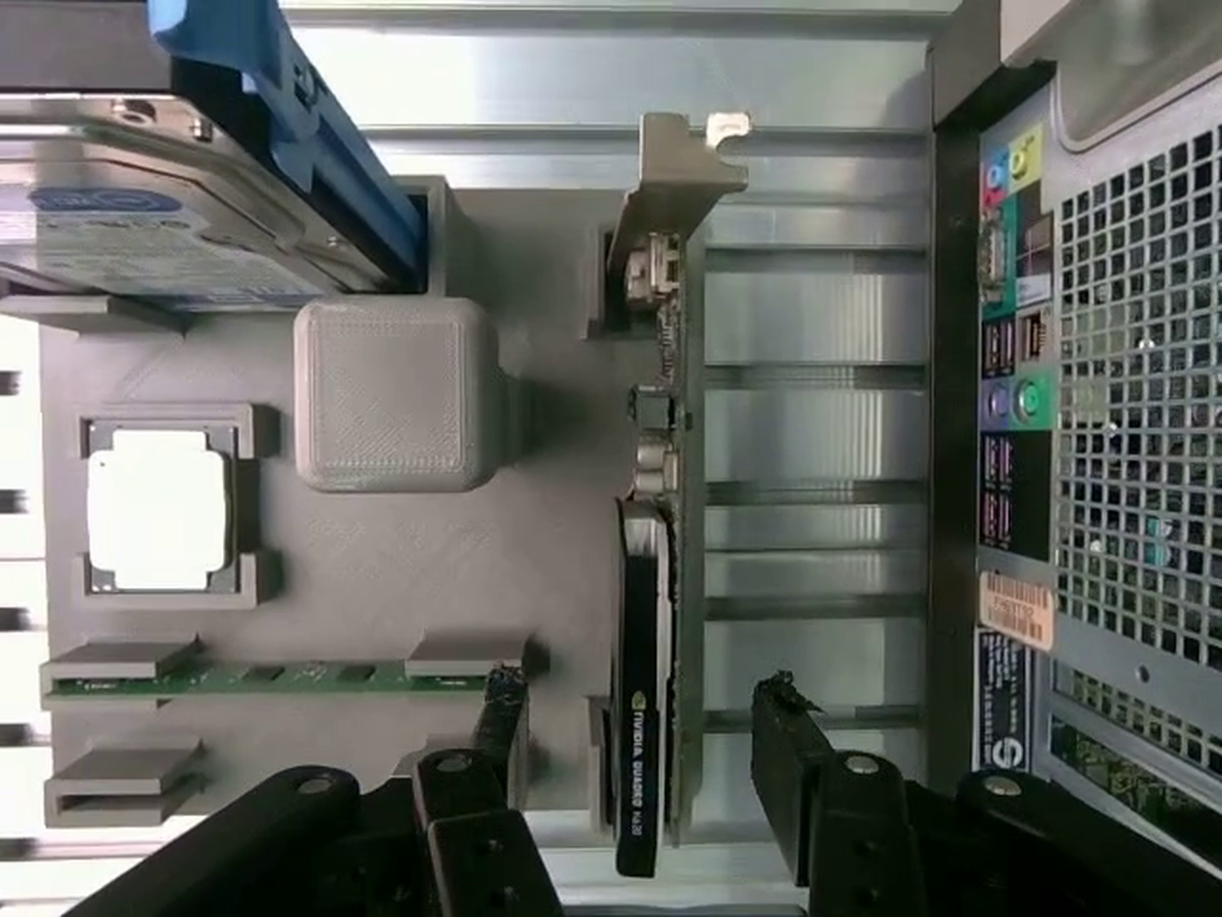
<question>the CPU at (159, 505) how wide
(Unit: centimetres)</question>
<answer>4.4</answer>
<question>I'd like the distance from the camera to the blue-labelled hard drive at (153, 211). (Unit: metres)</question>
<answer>0.138</answer>
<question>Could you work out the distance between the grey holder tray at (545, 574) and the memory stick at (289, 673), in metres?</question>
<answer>0.087</answer>
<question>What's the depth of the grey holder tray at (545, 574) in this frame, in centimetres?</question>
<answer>25.3</answer>
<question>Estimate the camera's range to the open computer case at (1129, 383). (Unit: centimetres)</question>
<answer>17.7</answer>
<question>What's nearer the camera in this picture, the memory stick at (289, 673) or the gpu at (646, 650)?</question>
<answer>gpu</answer>
